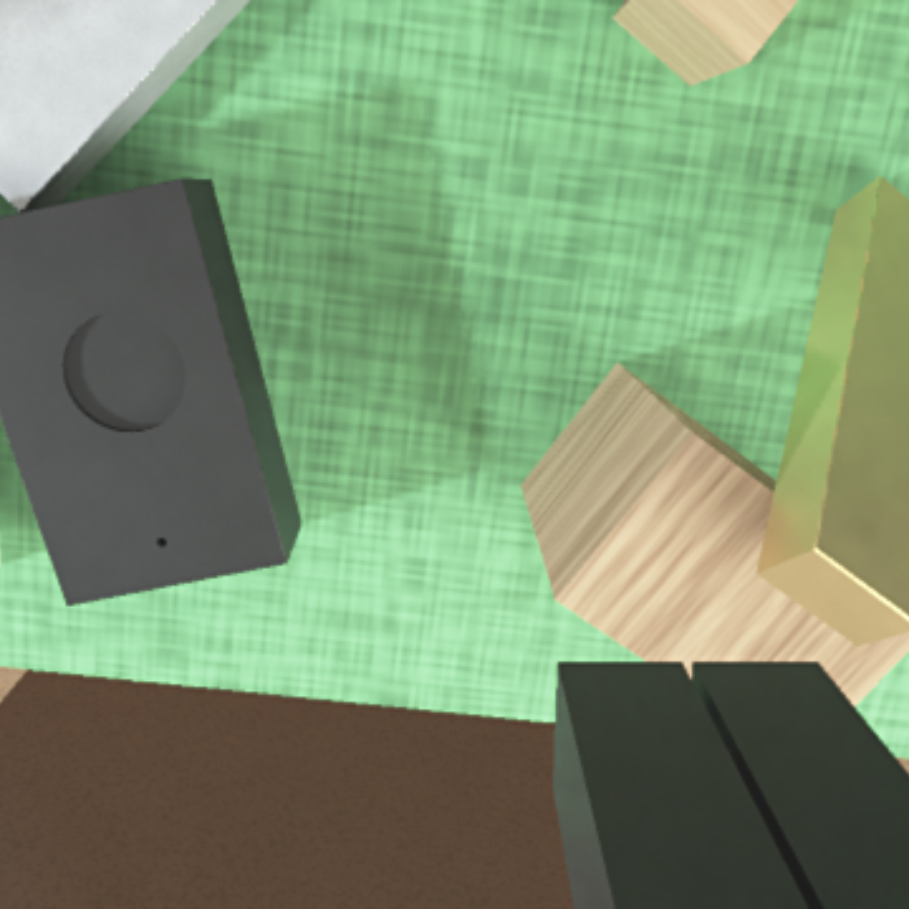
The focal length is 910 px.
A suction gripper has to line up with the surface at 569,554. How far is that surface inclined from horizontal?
about 90°
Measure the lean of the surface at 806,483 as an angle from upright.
about 0°
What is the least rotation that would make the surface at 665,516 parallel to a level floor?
about 0°
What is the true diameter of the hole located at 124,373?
about 5.1 cm
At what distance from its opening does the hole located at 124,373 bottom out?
about 0.4 cm
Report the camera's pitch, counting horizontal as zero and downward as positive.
about 74°
